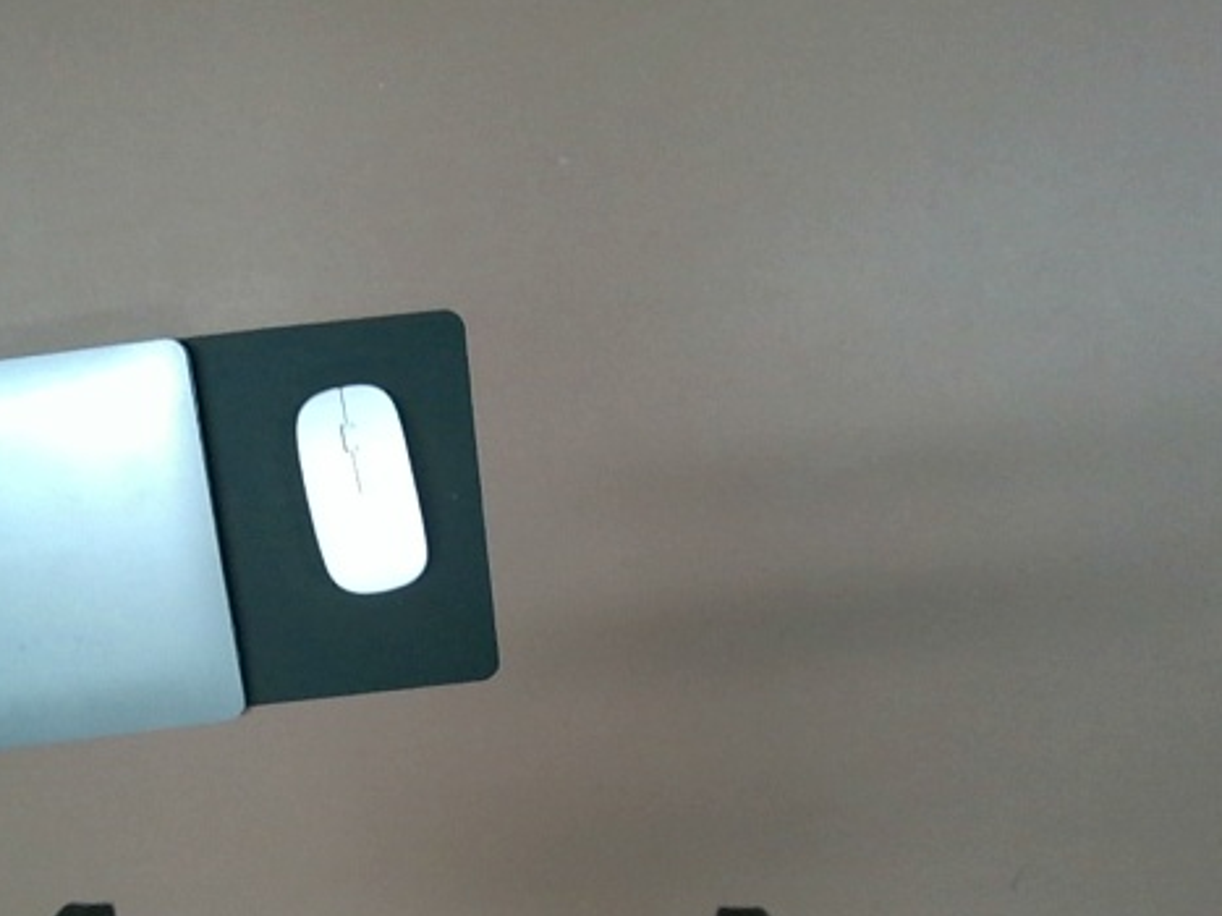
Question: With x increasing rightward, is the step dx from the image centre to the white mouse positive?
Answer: no

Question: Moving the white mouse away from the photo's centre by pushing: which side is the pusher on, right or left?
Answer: right

